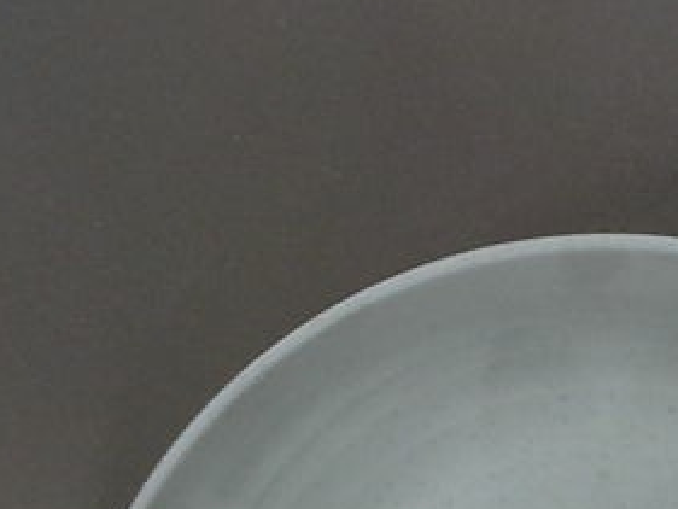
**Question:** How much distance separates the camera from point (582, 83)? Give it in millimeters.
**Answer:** 219

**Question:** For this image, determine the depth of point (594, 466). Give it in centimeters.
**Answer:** 20.7

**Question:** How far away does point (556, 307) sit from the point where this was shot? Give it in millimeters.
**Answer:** 199

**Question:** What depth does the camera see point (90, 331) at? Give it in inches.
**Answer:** 9.7

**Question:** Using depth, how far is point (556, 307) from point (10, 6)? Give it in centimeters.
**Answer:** 14.4

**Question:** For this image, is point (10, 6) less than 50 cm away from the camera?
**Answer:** yes

